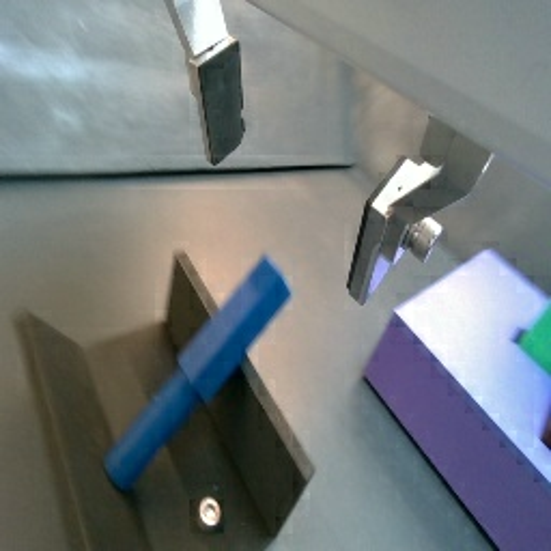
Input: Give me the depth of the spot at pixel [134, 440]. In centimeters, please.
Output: approx. 14.7 cm
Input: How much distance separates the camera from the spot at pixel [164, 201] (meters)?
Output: approx. 0.320 m
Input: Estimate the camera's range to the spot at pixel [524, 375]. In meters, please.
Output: approx. 0.243 m
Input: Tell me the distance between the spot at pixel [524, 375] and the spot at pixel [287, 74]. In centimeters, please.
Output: approx. 39.2 cm
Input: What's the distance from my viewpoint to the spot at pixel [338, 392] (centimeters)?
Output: approx. 24.7 cm
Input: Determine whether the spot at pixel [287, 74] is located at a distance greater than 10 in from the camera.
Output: yes
